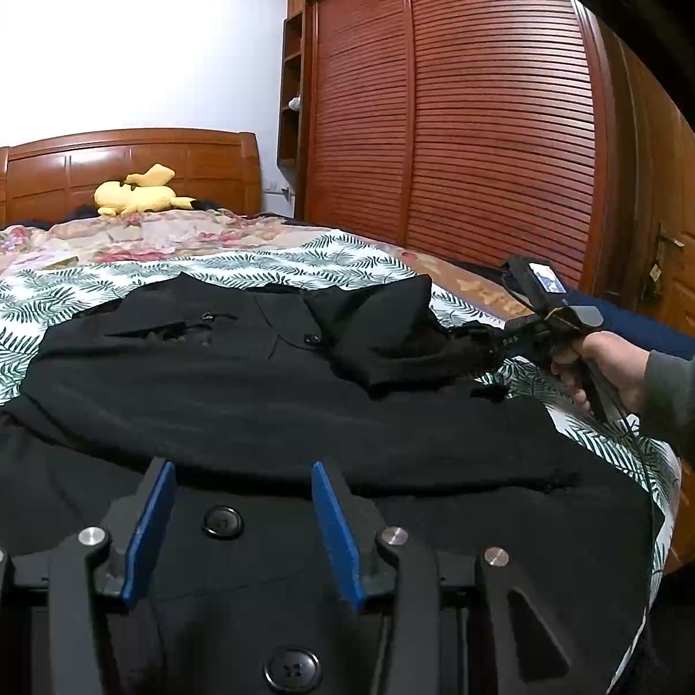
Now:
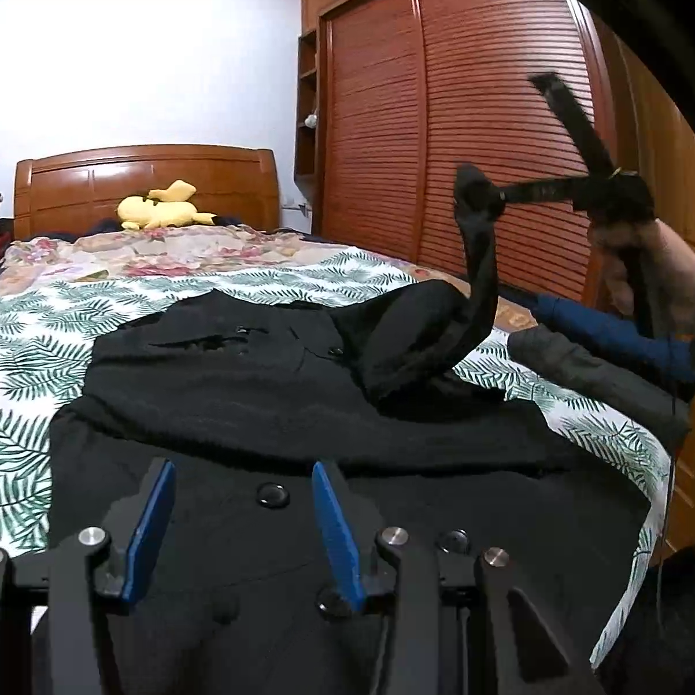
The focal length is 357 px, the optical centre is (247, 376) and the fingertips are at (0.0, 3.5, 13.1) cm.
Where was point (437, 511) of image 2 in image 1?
[434, 526]
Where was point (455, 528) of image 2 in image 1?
[453, 546]
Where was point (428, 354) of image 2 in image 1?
[416, 344]
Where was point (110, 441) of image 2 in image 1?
[45, 448]
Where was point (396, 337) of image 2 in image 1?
[380, 326]
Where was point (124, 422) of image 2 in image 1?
[59, 426]
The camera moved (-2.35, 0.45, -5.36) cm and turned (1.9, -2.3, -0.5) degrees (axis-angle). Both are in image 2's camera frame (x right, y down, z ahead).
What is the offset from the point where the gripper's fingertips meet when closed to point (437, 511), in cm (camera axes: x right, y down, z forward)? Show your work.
Same point in image 1: (434, 526)
Lens distortion: too large to triangulate
Depth ≈ 20.8 cm
Right of the camera ≈ 13.1 cm
Down from the camera ≈ 9.4 cm
From the fingertips = (right, down, depth) - fingertips = (13.1, 9.4, 20.8) - (0.0, 3.5, 13.1) = (13.1, 5.9, 7.7) cm
If I closed now, would that point be between the fingertips? no
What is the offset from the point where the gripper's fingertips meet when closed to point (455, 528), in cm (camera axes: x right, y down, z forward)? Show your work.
Same point in image 1: (453, 546)
Lens distortion: too large to triangulate
Depth ≈ 19.1 cm
Right of the camera ≈ 13.8 cm
Down from the camera ≈ 10.1 cm
From the fingertips = (right, down, depth) - fingertips = (13.8, 10.1, 19.1) - (0.0, 3.5, 13.1) = (13.8, 6.6, 6.0) cm
If I closed now, would that point be between the fingertips? no
